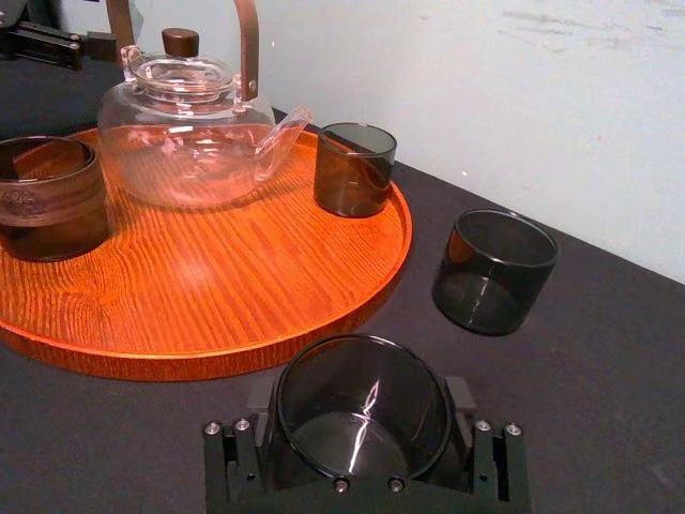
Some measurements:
Operator: Could you estimate how far the spot at pixel (344,59) is from the camera?
Robot: 48.3 centimeters
Operator: What's the distance from my viewpoint to the spot at pixel (561,178)?
Robot: 38.3 centimeters
Operator: Say the depth of the spot at pixel (119,265).
Robot: 27.8 centimeters
